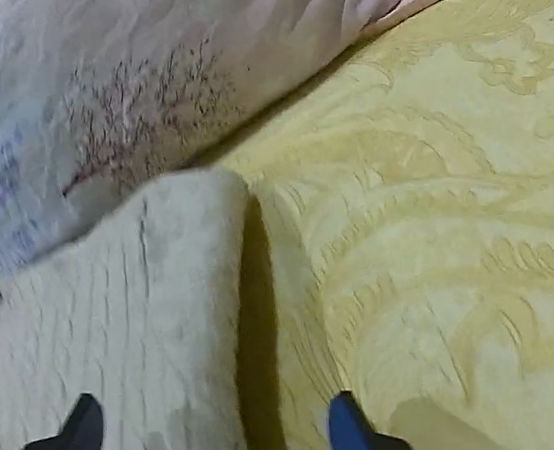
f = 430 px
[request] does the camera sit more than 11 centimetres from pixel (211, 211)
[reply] Yes.
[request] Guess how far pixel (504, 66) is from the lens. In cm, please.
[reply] 18.9 centimetres.
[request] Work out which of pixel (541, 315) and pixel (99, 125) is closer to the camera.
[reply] Pixel (541, 315).
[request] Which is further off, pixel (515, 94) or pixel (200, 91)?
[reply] Pixel (200, 91).
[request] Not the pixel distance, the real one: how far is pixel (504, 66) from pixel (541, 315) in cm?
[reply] 13.5 centimetres.
